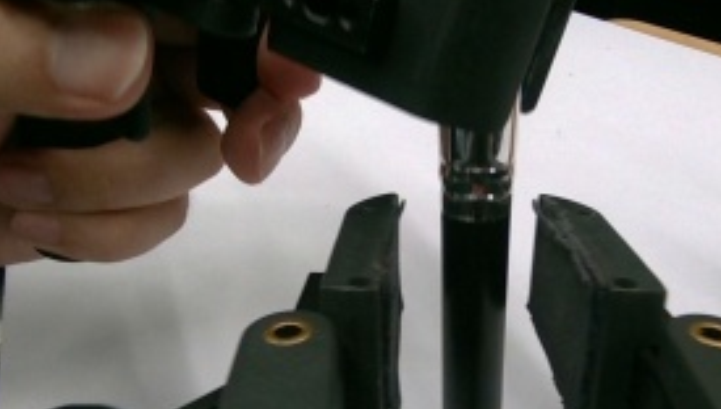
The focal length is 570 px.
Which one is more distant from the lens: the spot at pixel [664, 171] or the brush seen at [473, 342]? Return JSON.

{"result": "spot at pixel [664, 171]"}

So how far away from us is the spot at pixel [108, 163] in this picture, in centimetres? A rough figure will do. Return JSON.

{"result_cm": 14}

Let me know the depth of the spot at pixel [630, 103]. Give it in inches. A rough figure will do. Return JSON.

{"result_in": 14}

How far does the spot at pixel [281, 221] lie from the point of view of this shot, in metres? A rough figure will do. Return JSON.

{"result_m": 0.27}

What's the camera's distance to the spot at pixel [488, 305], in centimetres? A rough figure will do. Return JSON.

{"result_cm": 9}

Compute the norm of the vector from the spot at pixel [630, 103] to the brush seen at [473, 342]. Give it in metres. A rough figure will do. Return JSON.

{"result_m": 0.33}

